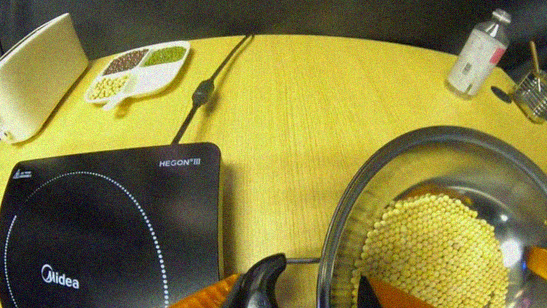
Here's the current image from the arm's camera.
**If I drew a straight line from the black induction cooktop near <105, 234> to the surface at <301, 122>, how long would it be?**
22.7 cm

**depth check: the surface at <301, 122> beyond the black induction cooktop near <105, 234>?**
yes

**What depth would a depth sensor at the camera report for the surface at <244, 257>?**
18.6 cm

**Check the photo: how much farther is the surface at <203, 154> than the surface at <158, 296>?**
7.0 cm

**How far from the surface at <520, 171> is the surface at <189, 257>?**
26.9 cm

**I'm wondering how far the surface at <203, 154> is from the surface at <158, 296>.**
12.3 cm

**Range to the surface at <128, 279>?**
13.2 cm

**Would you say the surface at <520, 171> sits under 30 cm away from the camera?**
yes

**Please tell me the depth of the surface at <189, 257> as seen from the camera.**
14.4 cm

